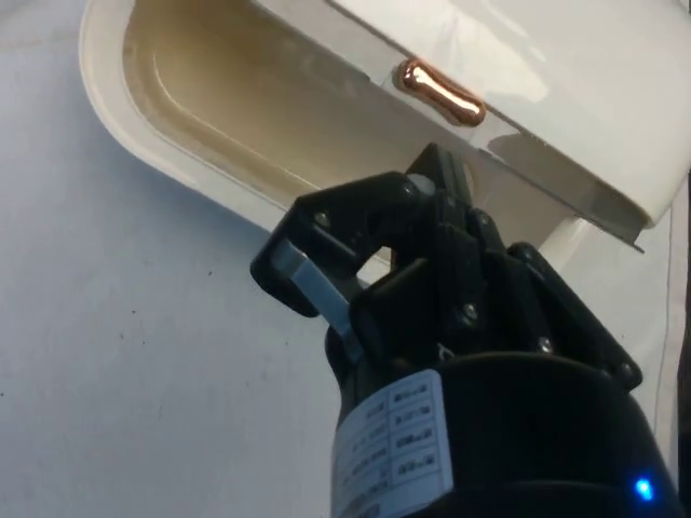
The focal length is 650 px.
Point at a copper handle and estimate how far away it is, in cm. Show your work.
Position in the image: (418, 80)
Opposite edges: (398, 66), (481, 122)
Apparent size = √((481 - 398)² + (122 - 66)²) = 100 px
Real size ≈ 4.5 cm
Distance = focal length × real size / apparent size = 650 × 4.5 / 100 = 29.2 cm
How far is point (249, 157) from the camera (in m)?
0.533
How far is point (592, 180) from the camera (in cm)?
32.3
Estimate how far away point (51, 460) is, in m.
0.597
